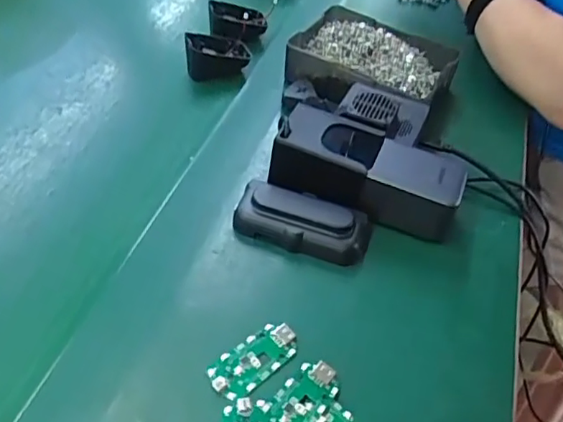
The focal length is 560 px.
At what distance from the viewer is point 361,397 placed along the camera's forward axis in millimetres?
366

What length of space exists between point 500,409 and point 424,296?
9.4 centimetres

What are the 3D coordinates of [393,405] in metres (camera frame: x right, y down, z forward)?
(0.074, 0.127, 0.365)

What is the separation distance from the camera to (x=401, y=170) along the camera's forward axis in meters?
0.447

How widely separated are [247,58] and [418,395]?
412mm

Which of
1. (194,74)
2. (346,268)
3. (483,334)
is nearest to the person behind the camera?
(483,334)

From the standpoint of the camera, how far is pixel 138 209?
1.649 ft

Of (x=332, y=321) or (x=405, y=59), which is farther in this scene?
(x=405, y=59)

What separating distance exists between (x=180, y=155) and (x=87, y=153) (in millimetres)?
87

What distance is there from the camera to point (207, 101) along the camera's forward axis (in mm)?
609

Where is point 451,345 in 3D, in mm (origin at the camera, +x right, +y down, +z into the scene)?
(119, 94, 389)

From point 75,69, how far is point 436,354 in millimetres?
491

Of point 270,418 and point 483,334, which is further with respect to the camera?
point 483,334

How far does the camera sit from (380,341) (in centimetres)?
39.5

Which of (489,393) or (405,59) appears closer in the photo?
(489,393)

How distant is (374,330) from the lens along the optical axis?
0.402m

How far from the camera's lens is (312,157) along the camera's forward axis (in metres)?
0.457

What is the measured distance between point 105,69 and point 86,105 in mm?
69

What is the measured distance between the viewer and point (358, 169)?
1.462 ft

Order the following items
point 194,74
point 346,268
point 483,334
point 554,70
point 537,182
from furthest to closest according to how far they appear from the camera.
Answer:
point 537,182 > point 194,74 > point 554,70 > point 346,268 > point 483,334

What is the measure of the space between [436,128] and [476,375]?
12.75 inches

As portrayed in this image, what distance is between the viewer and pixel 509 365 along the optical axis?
1.219 feet

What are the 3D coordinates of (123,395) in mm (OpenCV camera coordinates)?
(-101, 119, 364)
